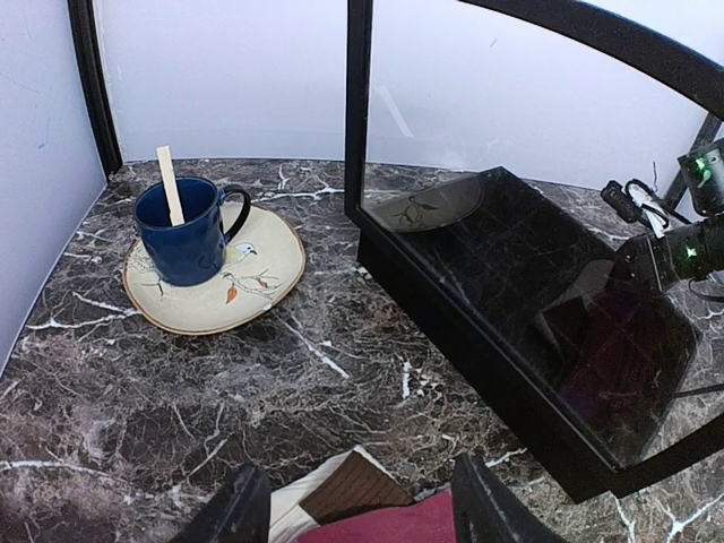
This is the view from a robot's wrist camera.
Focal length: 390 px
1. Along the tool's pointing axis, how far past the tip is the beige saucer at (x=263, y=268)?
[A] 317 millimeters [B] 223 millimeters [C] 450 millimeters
[A]
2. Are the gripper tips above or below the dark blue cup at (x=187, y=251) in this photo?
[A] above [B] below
[B]
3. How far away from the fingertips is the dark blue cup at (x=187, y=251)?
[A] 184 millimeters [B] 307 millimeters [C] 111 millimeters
[B]
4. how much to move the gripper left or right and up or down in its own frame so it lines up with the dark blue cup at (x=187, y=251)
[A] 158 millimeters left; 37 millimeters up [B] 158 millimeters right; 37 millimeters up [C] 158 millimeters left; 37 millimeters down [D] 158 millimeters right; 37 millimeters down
[C]
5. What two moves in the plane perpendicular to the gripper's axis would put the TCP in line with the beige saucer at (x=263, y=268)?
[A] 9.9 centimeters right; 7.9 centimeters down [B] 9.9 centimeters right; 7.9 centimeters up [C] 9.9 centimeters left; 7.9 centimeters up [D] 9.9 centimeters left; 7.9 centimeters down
[D]
